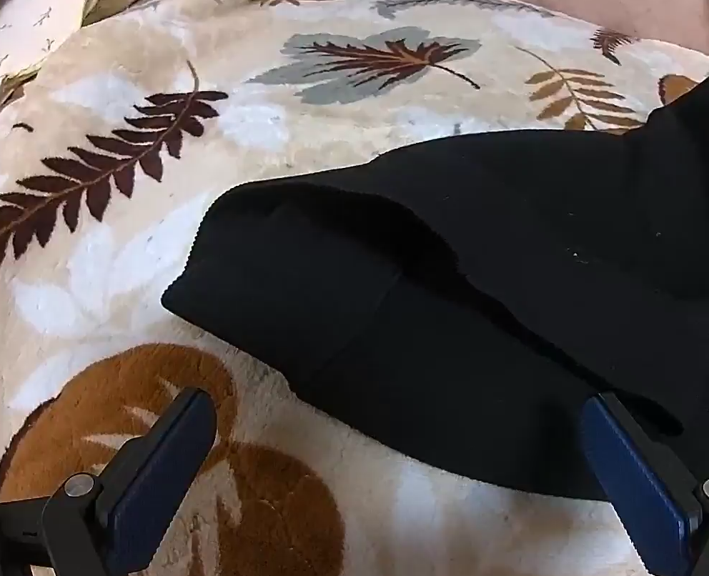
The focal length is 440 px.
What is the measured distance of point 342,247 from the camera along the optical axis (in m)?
0.15

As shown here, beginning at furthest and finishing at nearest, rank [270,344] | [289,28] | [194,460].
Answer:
[289,28], [270,344], [194,460]

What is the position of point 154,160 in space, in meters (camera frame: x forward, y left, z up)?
(0.210, 0.107, 0.066)

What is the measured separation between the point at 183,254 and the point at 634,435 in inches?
6.67

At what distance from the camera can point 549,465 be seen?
4.65 inches

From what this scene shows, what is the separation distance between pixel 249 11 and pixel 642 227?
0.36 m

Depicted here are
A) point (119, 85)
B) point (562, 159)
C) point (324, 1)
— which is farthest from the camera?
point (324, 1)

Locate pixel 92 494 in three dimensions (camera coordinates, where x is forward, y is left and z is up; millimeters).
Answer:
(67, 51, -40)

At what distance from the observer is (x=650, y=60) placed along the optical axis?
0.34m

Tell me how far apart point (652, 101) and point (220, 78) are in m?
0.34

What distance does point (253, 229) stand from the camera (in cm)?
14.5

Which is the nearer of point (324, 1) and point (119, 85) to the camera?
point (119, 85)

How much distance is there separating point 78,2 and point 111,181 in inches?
11.15

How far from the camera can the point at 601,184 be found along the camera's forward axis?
17.1 cm

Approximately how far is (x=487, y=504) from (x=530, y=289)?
0.07 m

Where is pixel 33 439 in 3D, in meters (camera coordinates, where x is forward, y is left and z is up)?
(0.121, 0.117, -0.055)

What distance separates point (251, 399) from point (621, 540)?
0.426 ft

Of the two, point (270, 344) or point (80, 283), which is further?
point (80, 283)

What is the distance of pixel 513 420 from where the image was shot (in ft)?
0.41

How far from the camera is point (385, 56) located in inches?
11.02

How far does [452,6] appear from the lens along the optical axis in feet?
1.20

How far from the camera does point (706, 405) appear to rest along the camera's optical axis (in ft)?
0.39

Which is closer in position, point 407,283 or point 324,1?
point 407,283
